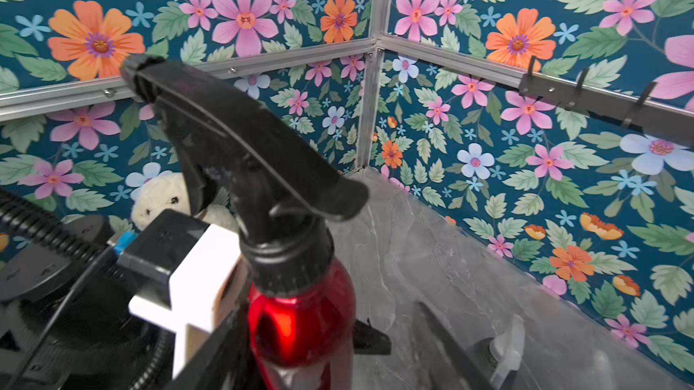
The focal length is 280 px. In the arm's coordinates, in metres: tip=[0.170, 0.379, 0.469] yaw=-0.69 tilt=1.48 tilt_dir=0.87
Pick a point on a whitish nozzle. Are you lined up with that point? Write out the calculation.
Whitish nozzle: pixel (505, 343)
Spot straight below the gripper: (320, 367)
Error right in the picture: about 0.243 m
Error up in the picture: about 0.137 m
Picture right, in the arm's axes = (cos(yaw), sin(yaw)) = (cos(-0.69), sin(-0.69)) = (0.771, -0.637)
Picture up, in the arm's axes = (-sin(yaw), cos(yaw)) = (0.637, 0.771)
Move = error right * picture right + error up * picture up = 0.243 * (0.771, -0.637) + 0.137 * (0.637, 0.771) = (0.275, -0.049) m
New position = tip + move = (0.170, 0.379) + (0.275, -0.049) = (0.445, 0.330) m
Length of the move = sqrt(0.275^2 + (-0.049)^2) = 0.279 m
Lined up (within 0.02 m)? 0.279 >= 0.02, so no
